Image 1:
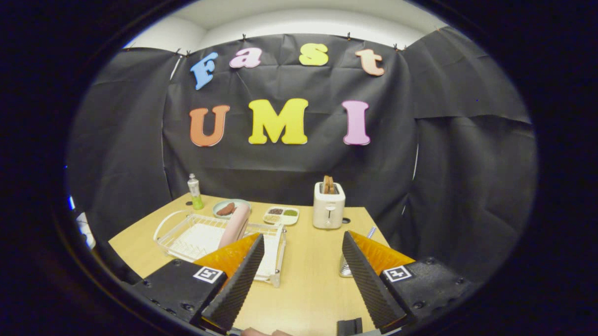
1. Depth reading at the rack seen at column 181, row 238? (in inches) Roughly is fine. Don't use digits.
Sixteen inches.
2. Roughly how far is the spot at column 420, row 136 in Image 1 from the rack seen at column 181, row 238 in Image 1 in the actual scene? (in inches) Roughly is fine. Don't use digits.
Fifty-five inches.
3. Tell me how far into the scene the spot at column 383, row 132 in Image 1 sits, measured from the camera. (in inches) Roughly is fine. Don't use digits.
Thirty-four inches.
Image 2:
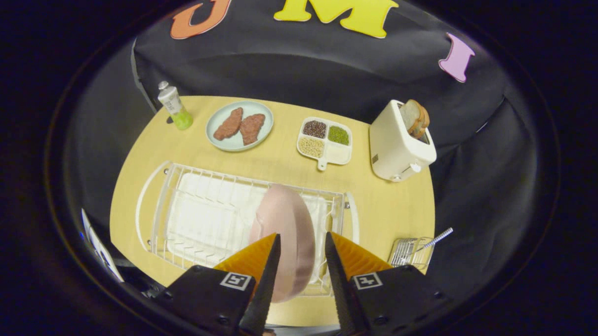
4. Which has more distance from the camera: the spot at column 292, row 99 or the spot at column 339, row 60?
The spot at column 292, row 99.
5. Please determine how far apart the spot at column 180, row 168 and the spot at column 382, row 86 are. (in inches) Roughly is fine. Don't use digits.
Twenty-nine inches.
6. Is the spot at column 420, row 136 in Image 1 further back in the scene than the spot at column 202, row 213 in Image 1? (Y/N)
Y.
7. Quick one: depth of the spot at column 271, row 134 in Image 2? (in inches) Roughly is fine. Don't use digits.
Eighteen inches.
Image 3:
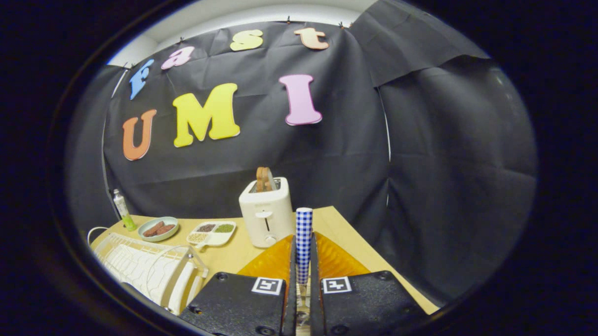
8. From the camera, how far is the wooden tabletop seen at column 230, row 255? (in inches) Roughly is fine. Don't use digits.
Thirteen inches.
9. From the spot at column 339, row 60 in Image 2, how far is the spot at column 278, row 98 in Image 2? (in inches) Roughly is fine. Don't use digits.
Twelve inches.
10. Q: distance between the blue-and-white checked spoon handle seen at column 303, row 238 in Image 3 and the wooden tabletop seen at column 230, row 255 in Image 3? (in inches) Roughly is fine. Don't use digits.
Thirteen inches.
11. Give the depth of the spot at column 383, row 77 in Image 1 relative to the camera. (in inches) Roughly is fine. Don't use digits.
Thirty-one inches.
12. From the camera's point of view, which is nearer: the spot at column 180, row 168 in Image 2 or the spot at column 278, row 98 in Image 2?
The spot at column 180, row 168 in Image 2.
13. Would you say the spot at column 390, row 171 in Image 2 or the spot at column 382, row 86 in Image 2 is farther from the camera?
The spot at column 382, row 86 in Image 2.
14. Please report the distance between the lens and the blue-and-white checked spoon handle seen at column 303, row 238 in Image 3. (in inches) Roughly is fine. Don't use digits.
Four inches.
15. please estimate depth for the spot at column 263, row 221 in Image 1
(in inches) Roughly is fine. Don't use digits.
Twenty-six inches.
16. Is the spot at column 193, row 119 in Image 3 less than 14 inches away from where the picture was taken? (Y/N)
N.
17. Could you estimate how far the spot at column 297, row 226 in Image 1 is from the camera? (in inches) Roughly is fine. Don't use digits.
Twenty-five inches.
